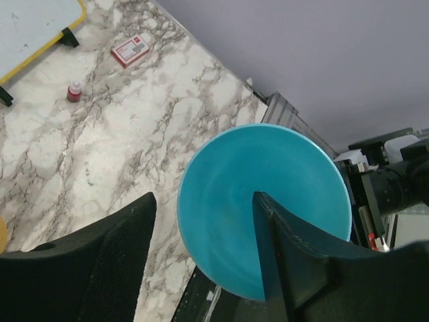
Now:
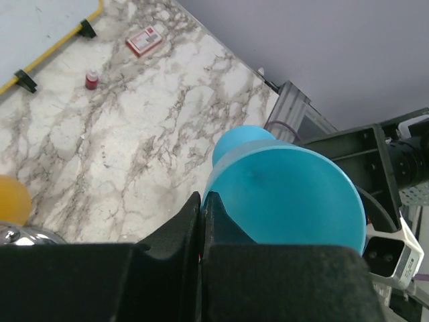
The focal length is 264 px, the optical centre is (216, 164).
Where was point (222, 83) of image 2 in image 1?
[210, 94]
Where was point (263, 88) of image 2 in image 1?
[252, 100]
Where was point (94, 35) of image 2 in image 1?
[77, 43]
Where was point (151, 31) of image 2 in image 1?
[138, 41]
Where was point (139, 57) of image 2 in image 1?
[125, 67]
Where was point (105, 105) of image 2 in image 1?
[89, 119]
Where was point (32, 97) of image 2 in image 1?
[7, 111]
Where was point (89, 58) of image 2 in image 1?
[71, 68]
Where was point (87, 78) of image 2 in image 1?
[69, 91]
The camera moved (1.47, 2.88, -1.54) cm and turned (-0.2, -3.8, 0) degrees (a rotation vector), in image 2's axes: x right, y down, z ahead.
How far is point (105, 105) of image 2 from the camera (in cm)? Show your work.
Same point in image 1: (89, 119)
Lens distortion: small
Corrected for the turn = (89, 119) rotated by (0.2, 3.8, 0) degrees = (110, 119)
Disparity in y = 119 - 105 = 14 px
Pixels from centre = 119 - 164 = -45 px
Depth = (focal length · move down - pixels from centre · move ahead) / disparity = (264 · 2.88 - (-45) · (-1.54)) / 14 = (760.32 - 69.3) / 14 = 691.02 / 14 = 49.4 cm
